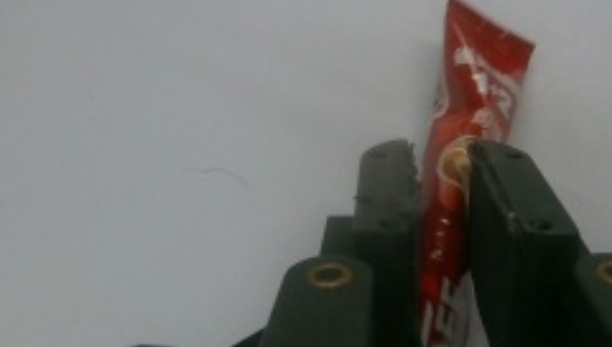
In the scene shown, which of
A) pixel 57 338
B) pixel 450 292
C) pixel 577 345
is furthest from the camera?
pixel 57 338

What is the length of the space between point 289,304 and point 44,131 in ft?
0.33

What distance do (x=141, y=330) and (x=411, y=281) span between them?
65mm

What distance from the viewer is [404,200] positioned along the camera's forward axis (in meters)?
0.08

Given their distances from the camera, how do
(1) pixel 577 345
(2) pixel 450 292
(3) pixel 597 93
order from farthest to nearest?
(3) pixel 597 93
(2) pixel 450 292
(1) pixel 577 345

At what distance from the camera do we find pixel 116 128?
0.14m

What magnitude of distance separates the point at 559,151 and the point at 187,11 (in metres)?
0.11

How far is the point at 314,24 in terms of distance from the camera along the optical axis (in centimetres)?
15.3

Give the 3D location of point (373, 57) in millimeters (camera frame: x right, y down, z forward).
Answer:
(18, -31, 147)

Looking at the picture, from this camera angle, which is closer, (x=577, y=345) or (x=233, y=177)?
(x=577, y=345)

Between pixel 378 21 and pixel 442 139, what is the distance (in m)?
0.06

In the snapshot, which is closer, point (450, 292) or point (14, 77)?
point (450, 292)

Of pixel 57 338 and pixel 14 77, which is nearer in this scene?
pixel 57 338

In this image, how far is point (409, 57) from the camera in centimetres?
14.6

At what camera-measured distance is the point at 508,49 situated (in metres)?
0.12

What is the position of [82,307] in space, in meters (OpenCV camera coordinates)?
(-0.044, 0.027, 0.120)

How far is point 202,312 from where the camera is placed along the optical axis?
0.12 meters

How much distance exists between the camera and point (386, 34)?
0.15 meters

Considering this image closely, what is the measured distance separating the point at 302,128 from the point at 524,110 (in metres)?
0.06

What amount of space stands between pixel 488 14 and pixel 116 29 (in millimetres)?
103

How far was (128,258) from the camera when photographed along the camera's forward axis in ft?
0.41

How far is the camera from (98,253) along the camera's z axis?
126mm

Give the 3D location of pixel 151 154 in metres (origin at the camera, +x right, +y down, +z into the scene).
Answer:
(-0.035, -0.005, 0.136)
